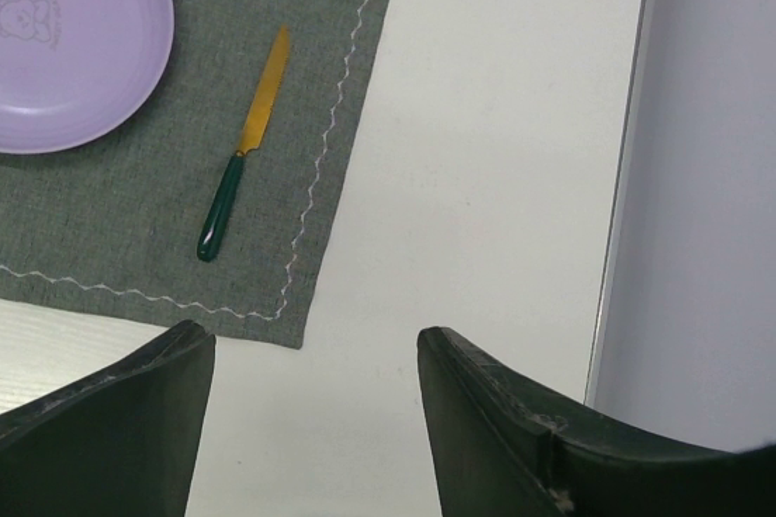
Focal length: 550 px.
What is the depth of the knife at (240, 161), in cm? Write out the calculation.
Physical size ≈ 19.2 cm
Edge pixels: (202, 261), (289, 35)
Size in the image = √((289 − 202)² + (261 − 35)²) = 242 px
Depth = focal length × physical size / size in the image = 550 × 19.2 / 242 = 43.6 cm
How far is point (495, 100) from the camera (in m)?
0.48
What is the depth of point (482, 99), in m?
0.48
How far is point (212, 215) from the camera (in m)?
0.41
